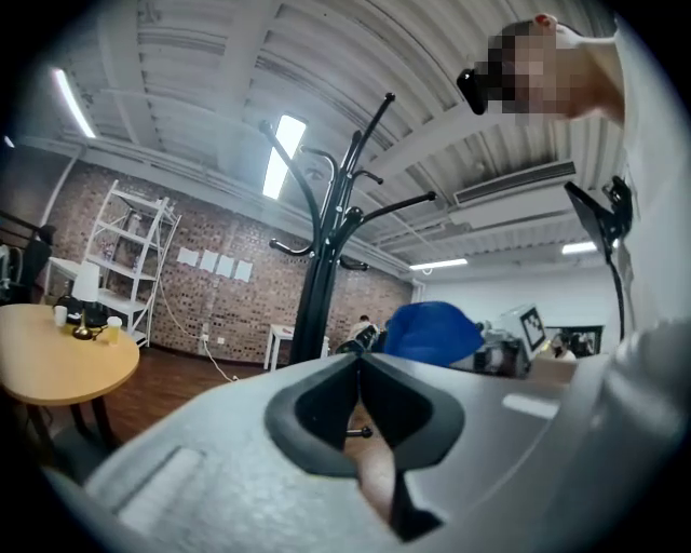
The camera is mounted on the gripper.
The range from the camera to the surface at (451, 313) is 0.162 m.
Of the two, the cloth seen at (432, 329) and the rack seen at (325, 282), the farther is the rack.
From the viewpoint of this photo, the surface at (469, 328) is 0.146 m away.
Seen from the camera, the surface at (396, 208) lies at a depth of 0.293 m.
